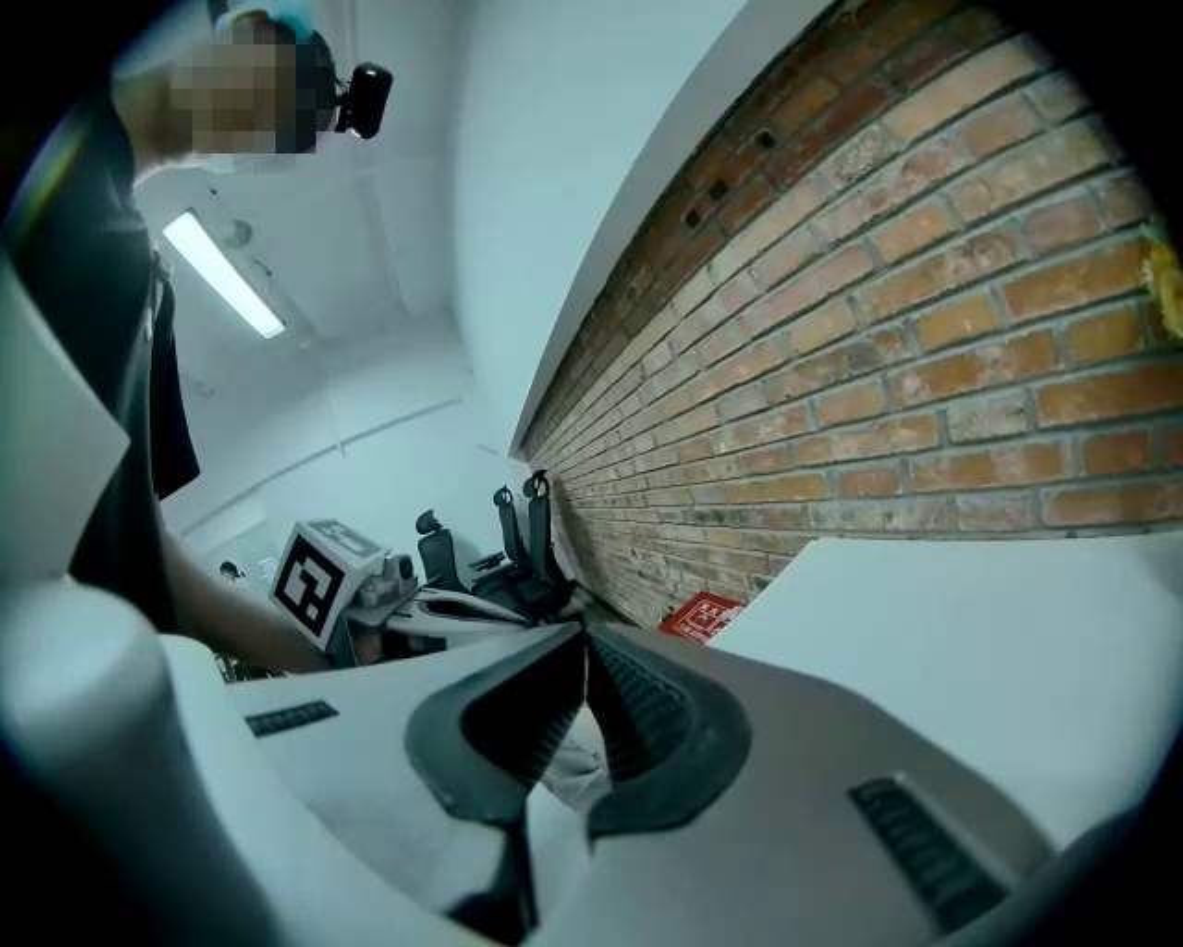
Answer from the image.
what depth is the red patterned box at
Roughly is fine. 67 centimetres
